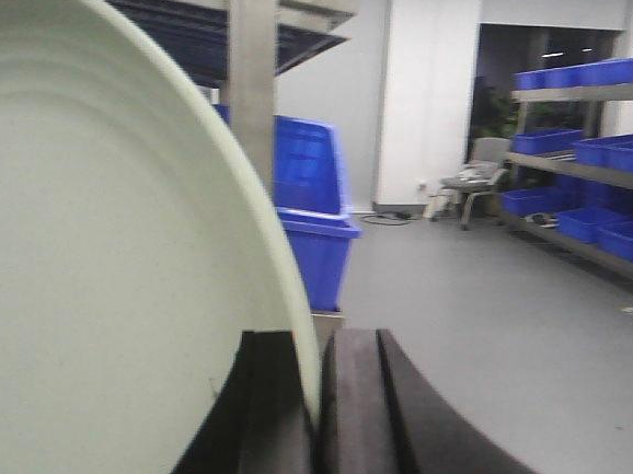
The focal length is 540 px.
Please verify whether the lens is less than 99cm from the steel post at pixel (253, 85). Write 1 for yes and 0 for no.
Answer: 1
